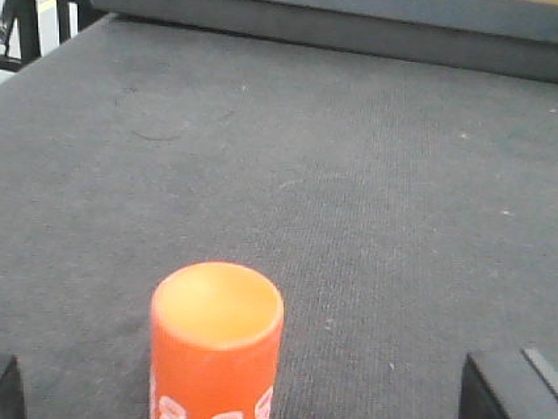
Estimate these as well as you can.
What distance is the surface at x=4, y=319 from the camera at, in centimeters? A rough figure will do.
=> 31 centimeters
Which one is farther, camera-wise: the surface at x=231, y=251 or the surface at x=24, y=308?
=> the surface at x=231, y=251
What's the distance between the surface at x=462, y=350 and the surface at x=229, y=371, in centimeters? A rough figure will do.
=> 17 centimeters
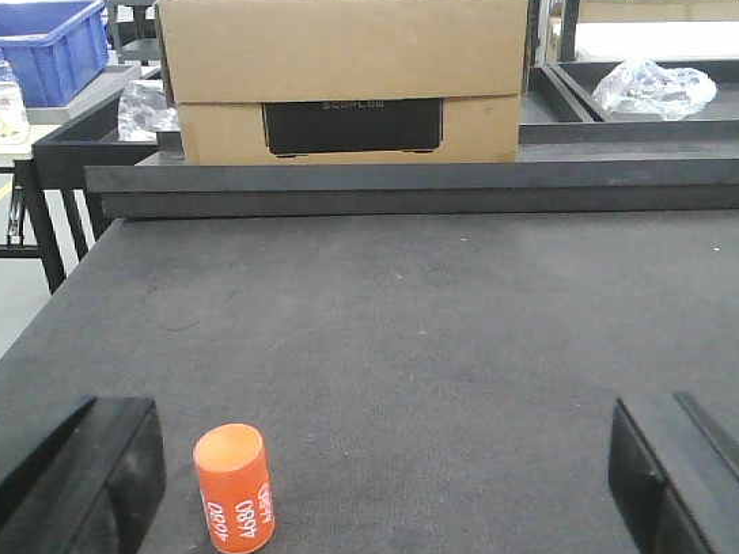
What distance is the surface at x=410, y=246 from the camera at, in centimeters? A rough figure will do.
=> 86 centimeters
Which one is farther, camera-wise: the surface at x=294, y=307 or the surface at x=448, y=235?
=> the surface at x=448, y=235
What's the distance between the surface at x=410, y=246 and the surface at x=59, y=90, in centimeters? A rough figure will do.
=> 100 centimeters
